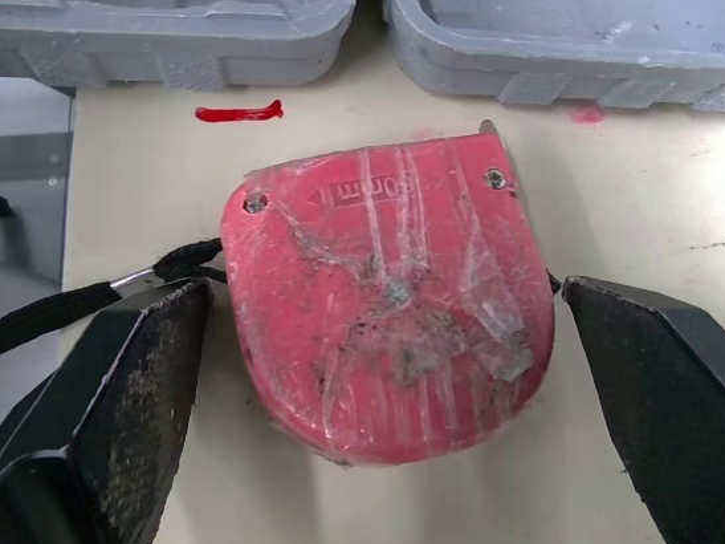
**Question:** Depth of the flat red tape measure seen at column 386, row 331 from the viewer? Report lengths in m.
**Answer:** 0.085 m.

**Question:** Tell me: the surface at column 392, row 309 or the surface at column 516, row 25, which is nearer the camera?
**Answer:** The surface at column 392, row 309.

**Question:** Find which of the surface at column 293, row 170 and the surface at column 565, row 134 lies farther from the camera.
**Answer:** The surface at column 565, row 134.

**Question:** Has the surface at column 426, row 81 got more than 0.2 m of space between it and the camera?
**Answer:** Nope.

